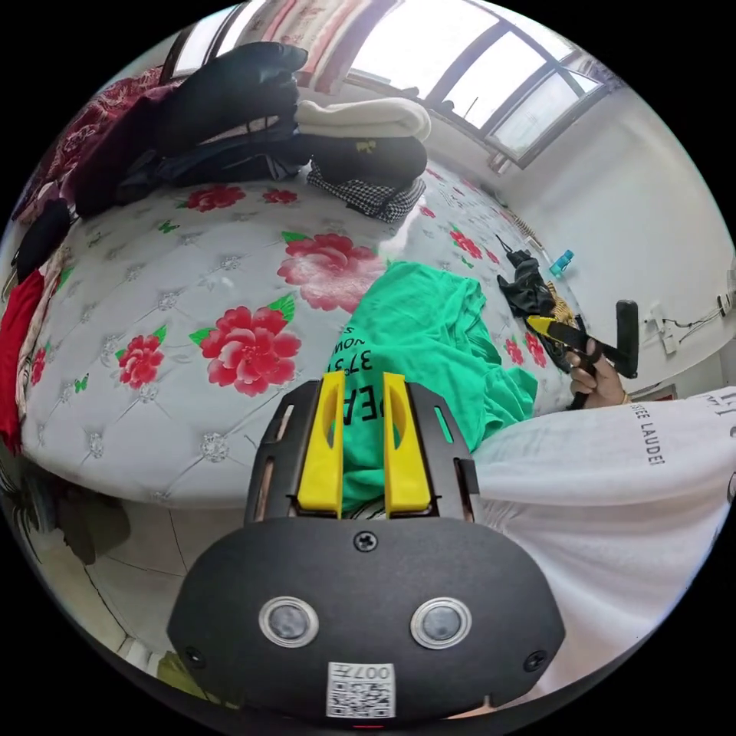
[request] depth of point <205, 432>
No need to be exact.
[reply] Close to 9 inches.
[request] Which lies at a shorter distance from the camera: point <287, 245> or point <191, 415>?
[reply] That would be point <191, 415>.
[request] the camera and point <250, 422> more than 20 inches apart?
[reply] No
[request] How far does the camera sit from point <313, 193>? No need to be exact.
[reply] 18 inches.
